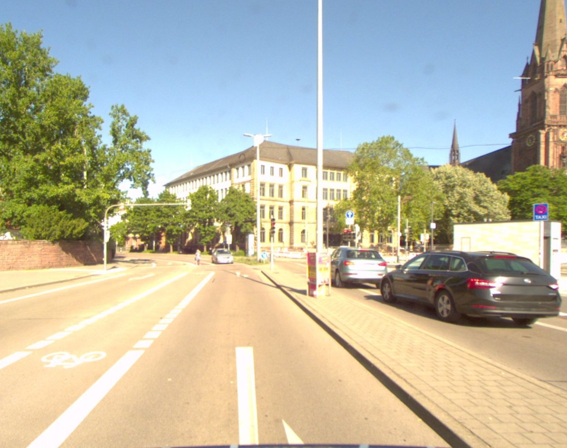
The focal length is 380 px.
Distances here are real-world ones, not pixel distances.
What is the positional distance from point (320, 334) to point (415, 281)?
315 cm

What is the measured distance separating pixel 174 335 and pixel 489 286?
5.90 meters

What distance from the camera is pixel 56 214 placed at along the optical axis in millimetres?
29345

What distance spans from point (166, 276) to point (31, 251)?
1250 centimetres

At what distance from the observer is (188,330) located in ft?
25.4

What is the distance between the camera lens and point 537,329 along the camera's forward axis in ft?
26.4

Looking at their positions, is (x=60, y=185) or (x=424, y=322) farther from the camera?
(x=60, y=185)

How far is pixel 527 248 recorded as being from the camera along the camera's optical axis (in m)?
19.0

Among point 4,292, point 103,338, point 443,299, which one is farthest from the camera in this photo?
point 4,292

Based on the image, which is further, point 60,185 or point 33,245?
point 60,185

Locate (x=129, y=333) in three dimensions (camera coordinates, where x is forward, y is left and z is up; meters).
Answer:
(7.41, 3.18, -2.24)

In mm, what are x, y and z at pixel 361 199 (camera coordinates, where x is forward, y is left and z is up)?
(74553, -13903, 4231)

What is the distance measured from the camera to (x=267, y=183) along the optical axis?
7879 centimetres

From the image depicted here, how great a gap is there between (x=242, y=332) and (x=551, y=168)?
99394 millimetres

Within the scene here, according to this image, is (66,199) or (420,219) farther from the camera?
(420,219)

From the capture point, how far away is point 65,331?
7.58m

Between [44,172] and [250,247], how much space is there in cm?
4142

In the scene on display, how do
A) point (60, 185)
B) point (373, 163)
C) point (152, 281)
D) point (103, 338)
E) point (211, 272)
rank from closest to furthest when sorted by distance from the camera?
1. point (103, 338)
2. point (152, 281)
3. point (211, 272)
4. point (60, 185)
5. point (373, 163)

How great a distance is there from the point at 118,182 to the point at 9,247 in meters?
11.8

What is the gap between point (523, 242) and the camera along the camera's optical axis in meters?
19.1

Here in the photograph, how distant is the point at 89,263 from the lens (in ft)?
112

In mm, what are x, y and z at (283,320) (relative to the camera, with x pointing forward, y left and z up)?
(8755, 49, -2226)

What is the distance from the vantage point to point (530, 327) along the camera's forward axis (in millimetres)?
7973
